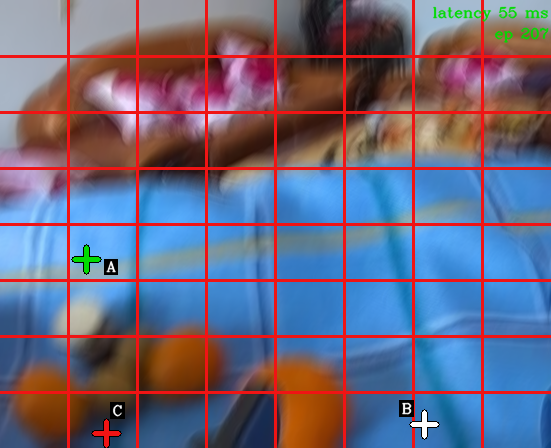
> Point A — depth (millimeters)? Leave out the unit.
313
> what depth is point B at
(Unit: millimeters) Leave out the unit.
203
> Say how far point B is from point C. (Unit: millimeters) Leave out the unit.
151
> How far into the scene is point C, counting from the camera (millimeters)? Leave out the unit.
223
